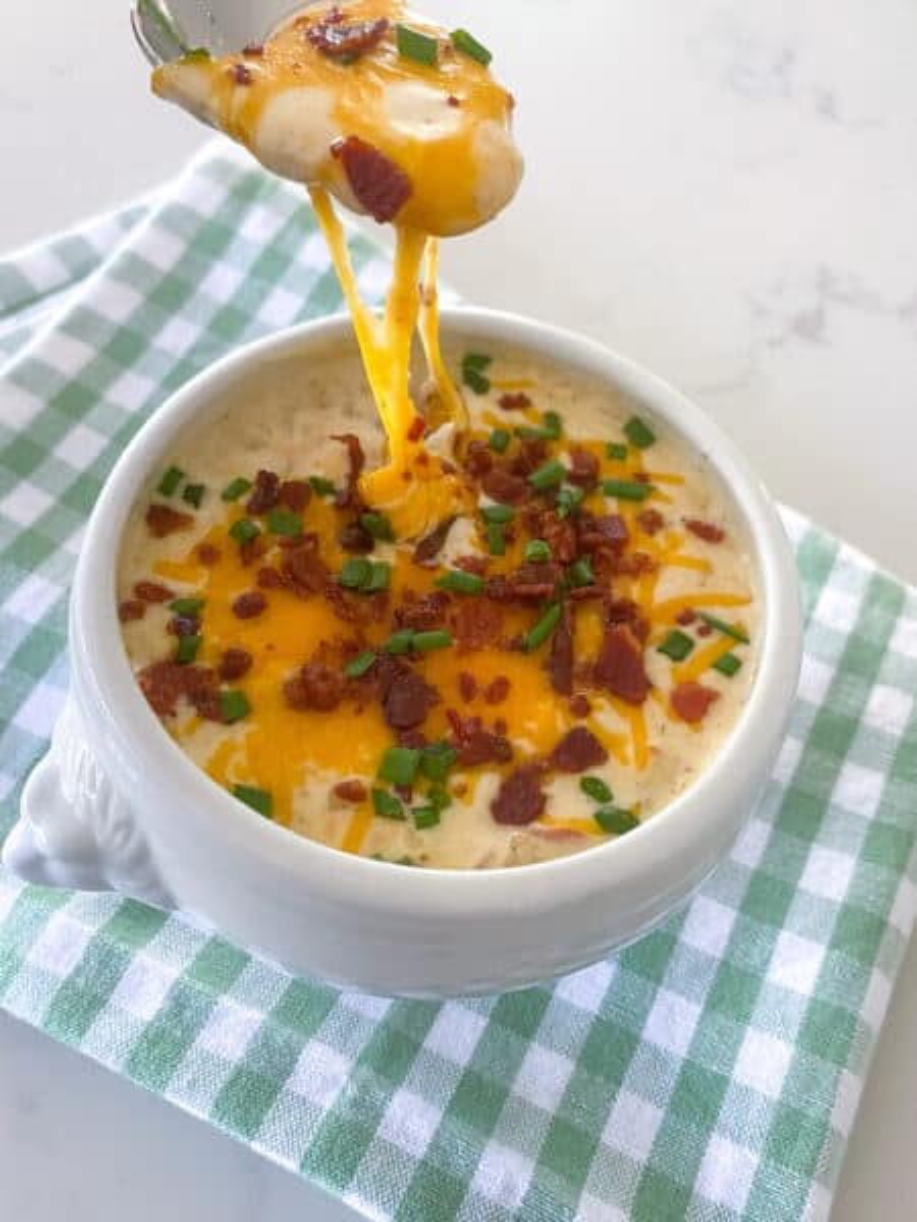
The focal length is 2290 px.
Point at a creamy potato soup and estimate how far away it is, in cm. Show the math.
Location: (443, 620)
Opposite edges: (119, 583), (754, 644)
Size in pixels = sqrt((754 - 119)**2 + (644 - 583)**2) = 638 px
Real size ~ 11.2 cm
Distance = focal length * real size / size in pixels = 2290 * 11.2 / 638 = 40.2 cm
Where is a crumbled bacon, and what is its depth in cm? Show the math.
Location: (373, 178)
Opposite edges: (343, 141), (400, 210)
Size in pixels = sqrt((400 - 343)**2 + (210 - 141)**2) = 89 px
Real size ~ 1.5 cm
Distance = focal length * real size / size in pixels = 2290 * 1.5 / 89 = 38.6 cm
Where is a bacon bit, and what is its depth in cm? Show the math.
Location: (561, 654)
Opposite edges: (561, 695), (565, 605)
Size in pixels = sqrt((565 - 561)**2 + (695 - 605)**2) = 90 px
Real size ~ 1.6 cm
Distance = focal length * real size / size in pixels = 2290 * 1.6 / 90 = 40.7 cm
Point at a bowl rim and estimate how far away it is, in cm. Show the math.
Location: (400, 882)
Opposite edges: (76, 662), (797, 644)
Size in pixels = sqrt((797 - 76)**2 + (662 - 644)**2) = 721 px
Real size ~ 11.9 cm
Distance = focal length * real size / size in pixels = 2290 * 11.9 / 721 = 37.8 cm
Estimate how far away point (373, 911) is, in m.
0.358
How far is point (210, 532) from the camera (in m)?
0.412
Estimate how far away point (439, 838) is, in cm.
37.6
